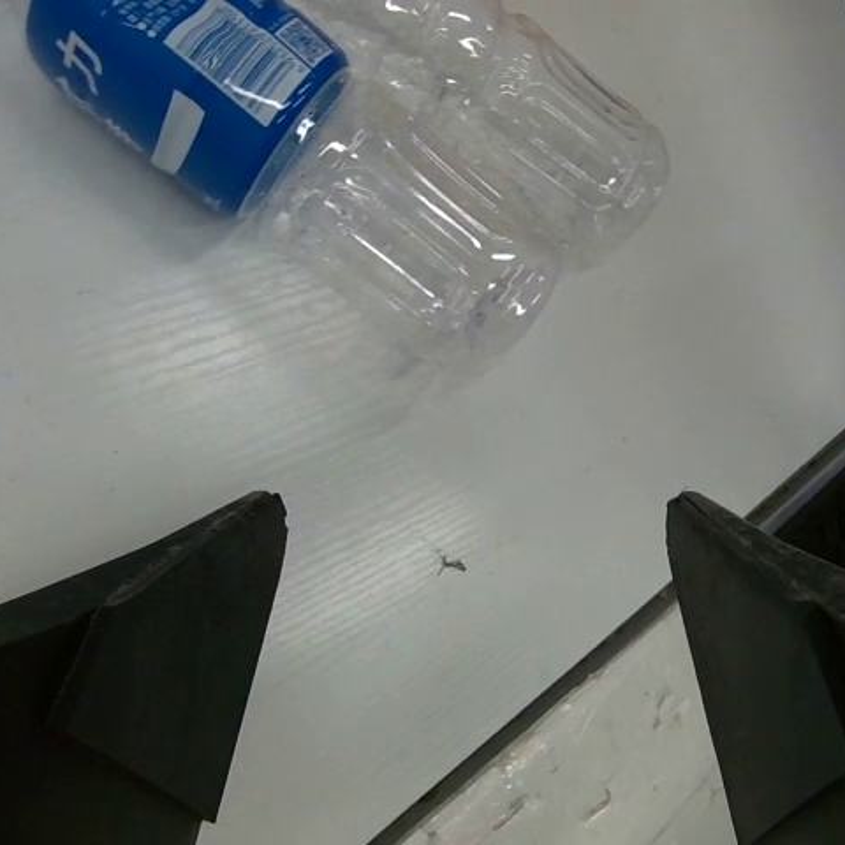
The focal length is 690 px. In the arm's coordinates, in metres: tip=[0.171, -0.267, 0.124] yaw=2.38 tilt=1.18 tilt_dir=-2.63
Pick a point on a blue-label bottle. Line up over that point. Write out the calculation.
Blue-label bottle: pixel (182, 80)
Spot straight below the gripper: (296, 533)
Gap right in the picture ≈ -0.059 m
Gap up in the picture ≈ 0.117 m
Picture right, in the arm's axes = (cos(yaw), sin(yaw)) = (cos(2.38), sin(2.38)) = (-0.724, 0.690)
Picture up, in the arm's axes = (-sin(yaw), cos(yaw)) = (-0.690, -0.724)
Move = gap right * picture right + gap up * picture up = -0.059 * (-0.724, 0.690) + 0.117 * (-0.690, -0.724) = (-0.038, -0.125) m
New position = tip + move = (0.171, -0.267) + (-0.038, -0.125) = (0.133, -0.392) m
Distance to move = sqrt((-0.038)^2 + (-0.125)^2) = 0.131 m
Lined up already (within 0.02 m)? 0.131 >= 0.02, so no
